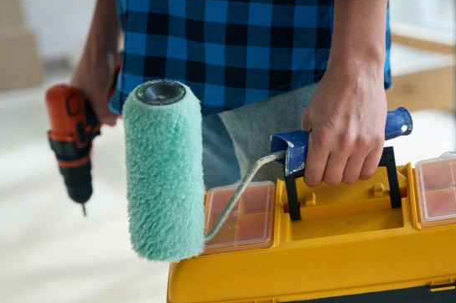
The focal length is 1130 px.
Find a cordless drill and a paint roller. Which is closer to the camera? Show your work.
Cordless drill: pixel (72, 137), depth ≈ 160.4 cm
Paint roller: pixel (180, 170), depth ≈ 113.1 cm
Compare the depths: 113.1 < 160.4
Closer to the camera: paint roller
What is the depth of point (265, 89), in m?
1.32
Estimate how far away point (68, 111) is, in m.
1.57
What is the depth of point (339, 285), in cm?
118.7
